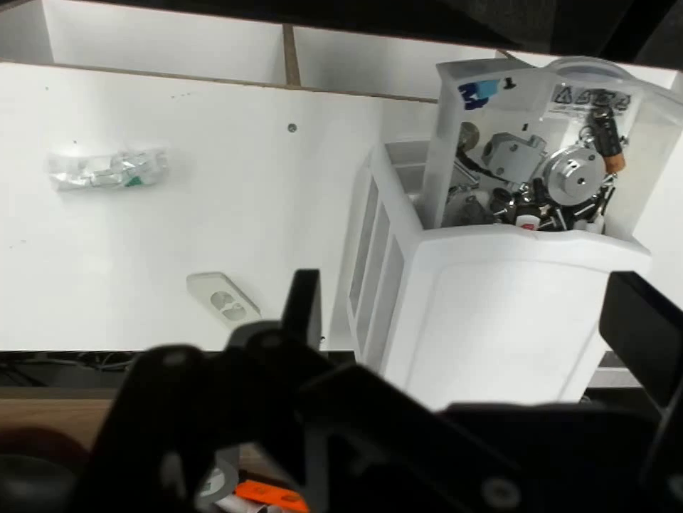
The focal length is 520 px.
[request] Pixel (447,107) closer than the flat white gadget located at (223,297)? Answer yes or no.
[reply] yes
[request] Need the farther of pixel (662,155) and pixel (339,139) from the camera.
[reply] pixel (339,139)
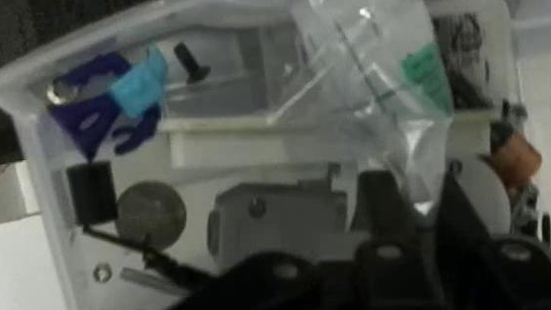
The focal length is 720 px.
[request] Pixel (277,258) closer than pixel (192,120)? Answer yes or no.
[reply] yes
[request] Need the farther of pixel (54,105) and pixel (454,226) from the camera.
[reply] pixel (54,105)
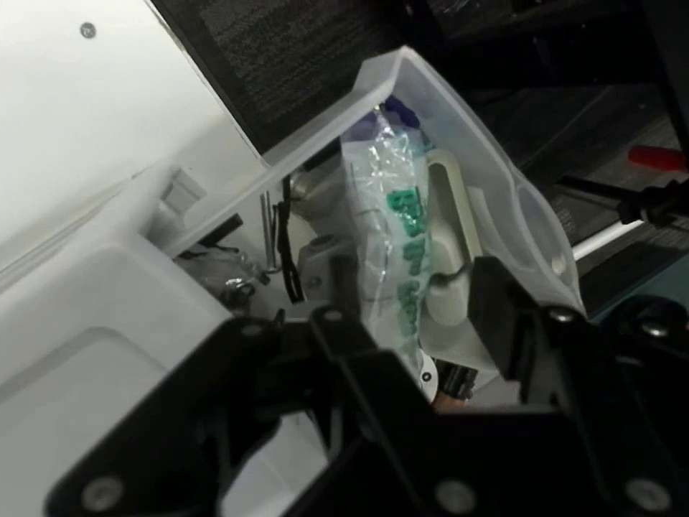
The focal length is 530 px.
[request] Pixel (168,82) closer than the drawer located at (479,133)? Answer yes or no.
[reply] no
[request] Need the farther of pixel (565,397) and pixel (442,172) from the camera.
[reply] pixel (442,172)
